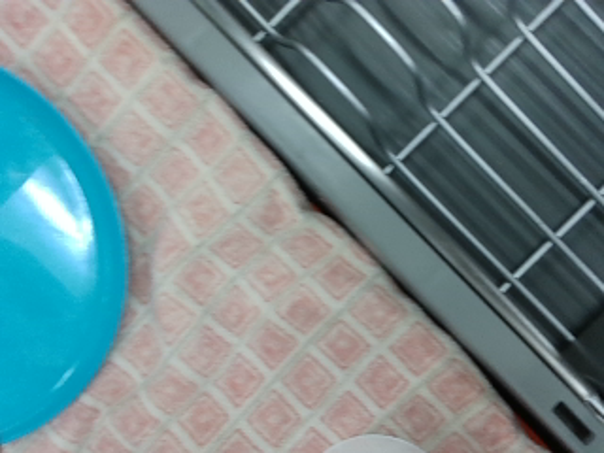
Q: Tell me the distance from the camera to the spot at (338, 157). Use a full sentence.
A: Relative to the camera, the spot at (338, 157) sits at a depth of 8.9 inches.
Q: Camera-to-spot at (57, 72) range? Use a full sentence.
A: Along the camera's viewing axis, the spot at (57, 72) is 9.7 inches out.
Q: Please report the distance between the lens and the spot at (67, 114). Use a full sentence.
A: From the viewpoint of this photo, the spot at (67, 114) is 9.7 inches away.
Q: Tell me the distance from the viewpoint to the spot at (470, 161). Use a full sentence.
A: The spot at (470, 161) has a depth from the camera of 12.2 inches.
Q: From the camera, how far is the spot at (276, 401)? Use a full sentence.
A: The range from the camera to the spot at (276, 401) is 9.9 inches.
